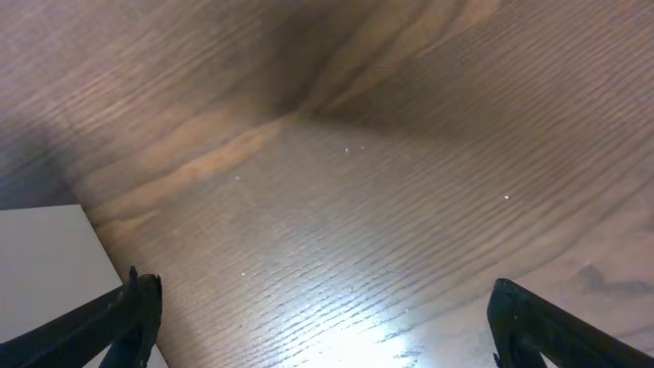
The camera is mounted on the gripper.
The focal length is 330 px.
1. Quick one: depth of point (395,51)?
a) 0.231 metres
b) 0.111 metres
a
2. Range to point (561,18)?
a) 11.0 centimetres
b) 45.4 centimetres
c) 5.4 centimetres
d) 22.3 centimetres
d
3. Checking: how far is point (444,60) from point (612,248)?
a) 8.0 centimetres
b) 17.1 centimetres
b
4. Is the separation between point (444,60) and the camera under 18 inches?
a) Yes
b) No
a
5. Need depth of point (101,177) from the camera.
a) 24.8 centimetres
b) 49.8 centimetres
a
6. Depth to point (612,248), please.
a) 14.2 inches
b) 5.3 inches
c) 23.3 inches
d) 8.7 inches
d
